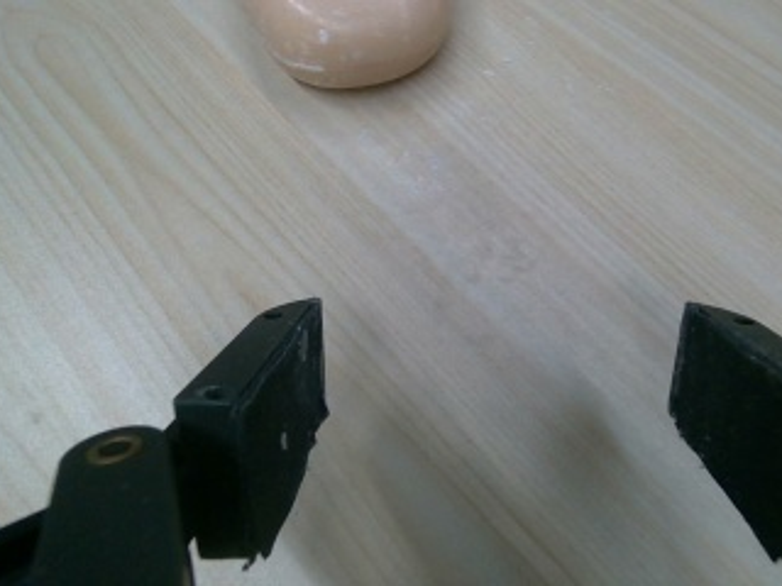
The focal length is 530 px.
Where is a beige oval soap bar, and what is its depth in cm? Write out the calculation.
Location: (348, 42)
Endpoints: (270, 43), (438, 43)
Size in the image = 438 - 270 = 168 px
Physical size ≈ 4.4 cm
Depth = focal length × physical size / size in the image = 530 × 4.4 / 168 = 13.9 cm
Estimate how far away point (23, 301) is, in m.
0.126
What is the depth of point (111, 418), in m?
0.118
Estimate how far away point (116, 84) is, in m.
0.148
